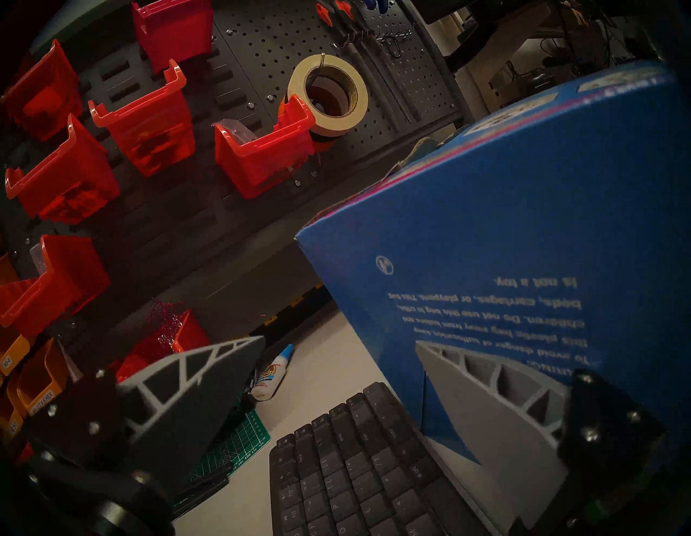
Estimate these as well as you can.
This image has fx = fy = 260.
Could you estimate how far the point at (491,344) is from the camera?
Options: 21 mm | 42 mm | 84 mm
Answer:
84 mm
Out of the point at (340,444) and the point at (453,65), which is closer in?
Options: the point at (453,65) | the point at (340,444)
Answer:
the point at (340,444)
Check whether the distance from the camera to the point at (119,78) exceeds 760 mm.
Options: Yes | No
Answer:
No
Depth of the point at (314,160) from the viewer?
Options: 1879 mm | 3784 mm | 463 mm | 933 mm
Answer:
463 mm
What's the distance to the point at (307,181) from the camera position?
Options: 1644 mm | 3109 mm | 870 mm | 460 mm
Answer:
460 mm
How much distance separates the camera from the point at (293,341)?
Options: 480 mm | 283 mm
Answer:
480 mm
